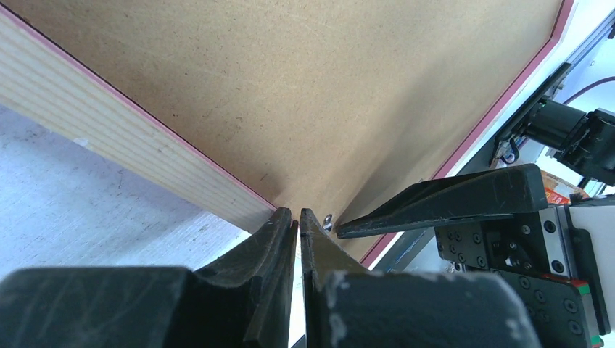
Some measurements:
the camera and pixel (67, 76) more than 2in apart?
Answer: yes
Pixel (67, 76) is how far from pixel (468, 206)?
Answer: around 7.1in
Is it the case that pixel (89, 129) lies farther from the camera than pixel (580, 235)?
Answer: no
